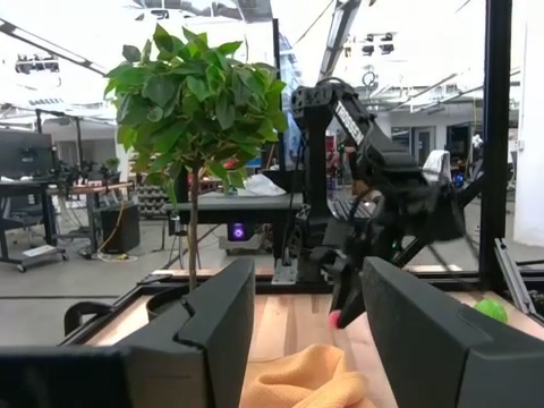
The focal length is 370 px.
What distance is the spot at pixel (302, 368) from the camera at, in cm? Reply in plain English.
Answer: The z-distance from the camera to the spot at pixel (302, 368) is 42.4 cm.
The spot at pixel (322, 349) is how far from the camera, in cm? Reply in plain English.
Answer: Relative to the camera, the spot at pixel (322, 349) sits at a depth of 45.8 cm.
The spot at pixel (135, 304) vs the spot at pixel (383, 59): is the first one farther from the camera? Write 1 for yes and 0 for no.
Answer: 0
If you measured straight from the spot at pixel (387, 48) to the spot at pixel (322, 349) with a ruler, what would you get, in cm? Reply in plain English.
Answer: The distance separating the spot at pixel (387, 48) and the spot at pixel (322, 349) is roughly 488.7 cm.
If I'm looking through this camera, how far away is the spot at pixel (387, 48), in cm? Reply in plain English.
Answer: The distance between the lens and the spot at pixel (387, 48) is 461.8 cm.
